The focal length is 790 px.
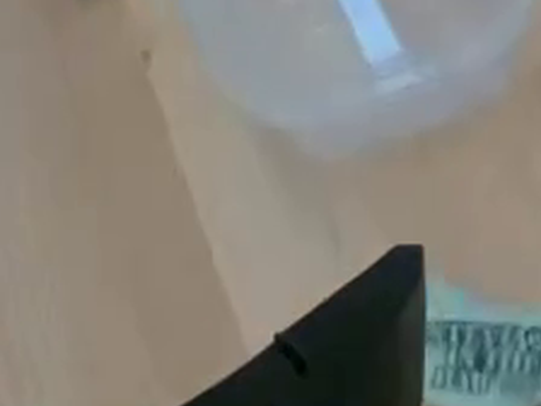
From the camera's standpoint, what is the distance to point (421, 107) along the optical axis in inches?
8.99

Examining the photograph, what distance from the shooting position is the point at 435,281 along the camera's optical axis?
204 millimetres

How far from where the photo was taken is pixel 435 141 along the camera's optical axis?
0.728 ft

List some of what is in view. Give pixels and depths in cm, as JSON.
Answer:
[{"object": "packet", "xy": [503, 356], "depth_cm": 18.8}]

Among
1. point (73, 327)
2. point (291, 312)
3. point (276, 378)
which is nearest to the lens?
point (276, 378)

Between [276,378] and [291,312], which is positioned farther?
[291,312]

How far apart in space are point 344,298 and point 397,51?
166mm

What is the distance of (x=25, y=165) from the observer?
26.9 cm

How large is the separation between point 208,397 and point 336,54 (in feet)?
0.628

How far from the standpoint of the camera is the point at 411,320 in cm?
8.7

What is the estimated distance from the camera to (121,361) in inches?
8.91

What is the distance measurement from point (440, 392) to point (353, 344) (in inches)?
4.93

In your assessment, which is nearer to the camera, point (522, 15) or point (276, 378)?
point (276, 378)

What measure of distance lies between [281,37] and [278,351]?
0.639 ft

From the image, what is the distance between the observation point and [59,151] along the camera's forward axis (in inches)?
10.50

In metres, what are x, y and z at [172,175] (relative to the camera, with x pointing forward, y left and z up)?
(0.248, 0.028, 0.009)

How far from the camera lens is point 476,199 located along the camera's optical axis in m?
0.210

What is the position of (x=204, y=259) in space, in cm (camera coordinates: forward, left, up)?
(23.1, 1.7, -1.6)
